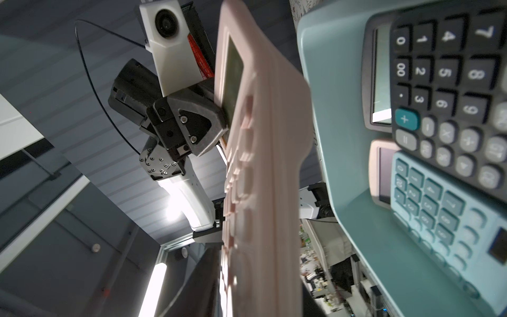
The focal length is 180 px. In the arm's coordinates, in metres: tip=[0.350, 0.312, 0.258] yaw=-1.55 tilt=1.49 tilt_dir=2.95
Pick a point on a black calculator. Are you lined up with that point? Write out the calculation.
Black calculator: pixel (447, 53)
Where the gripper would land if lowered vertically: right of the image
Error right in the image ~ -0.048 m
Error up in the image ~ -0.050 m
Image right, in the arm's axes = (cos(yaw), sin(yaw)) = (cos(-1.55), sin(-1.55)) = (0.021, -1.000)
Image up, in the arm's axes = (-sin(yaw), cos(yaw)) = (1.000, 0.021)
Move = error right * image right + error up * image up = -0.048 * (0.021, -1.000) + (-0.050) * (1.000, 0.021) = (-0.051, 0.047) m
New position = tip + move = (0.350, 0.312) + (-0.051, 0.047) = (0.299, 0.359) m
Length of the move = sqrt((-0.051)**2 + 0.047**2) = 0.069 m
Lined up (within 0.02 m)? 0.069 >= 0.02, so no
